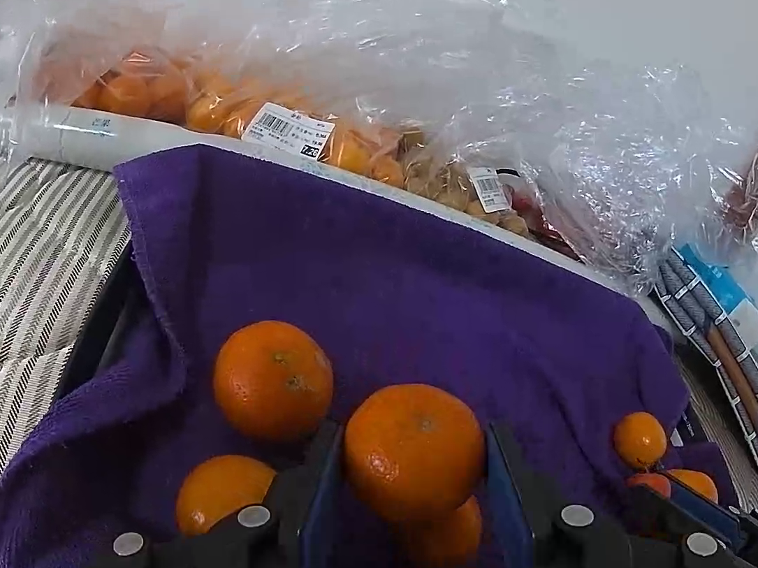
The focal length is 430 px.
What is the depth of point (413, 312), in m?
0.222
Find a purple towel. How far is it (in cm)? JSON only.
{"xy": [407, 295], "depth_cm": 22.8}
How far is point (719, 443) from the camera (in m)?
0.309
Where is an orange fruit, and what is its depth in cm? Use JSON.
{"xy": [272, 381], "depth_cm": 12.5}
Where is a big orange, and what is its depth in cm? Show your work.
Pixel: (411, 440)
Endpoints: (344, 453), (483, 453)
Span in pixels = 483 - 344 = 139 px
True span ≈ 3.7 cm
Depth = focal length · true span / span in pixels = 430 · 3.7 / 139 = 11.4 cm
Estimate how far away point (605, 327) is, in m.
0.287
